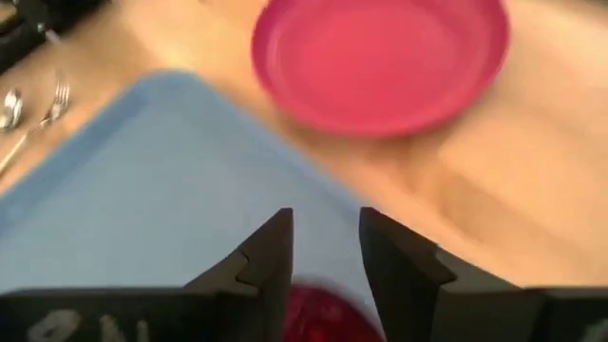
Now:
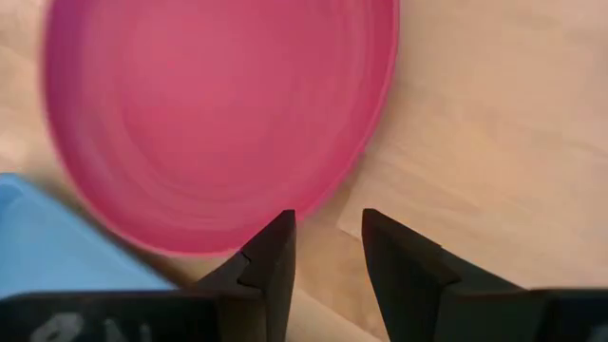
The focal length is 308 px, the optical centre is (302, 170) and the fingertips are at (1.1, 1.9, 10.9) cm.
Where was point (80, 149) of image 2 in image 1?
[268, 45]
